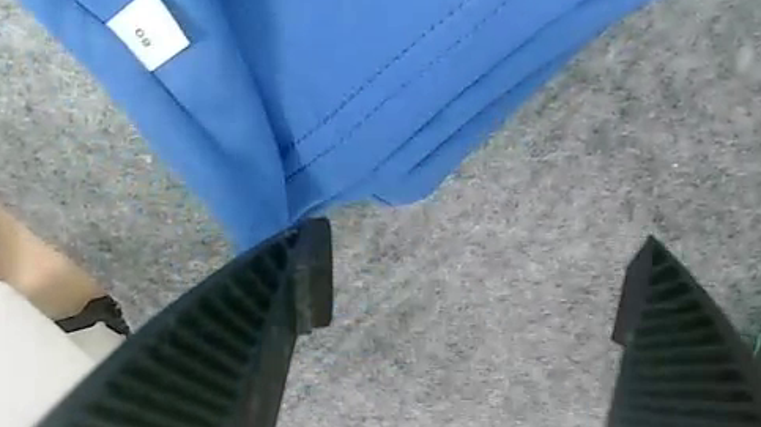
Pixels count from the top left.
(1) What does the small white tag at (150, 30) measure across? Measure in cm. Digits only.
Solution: 1.5
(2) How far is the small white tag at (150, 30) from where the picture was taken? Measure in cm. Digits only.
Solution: 17.5
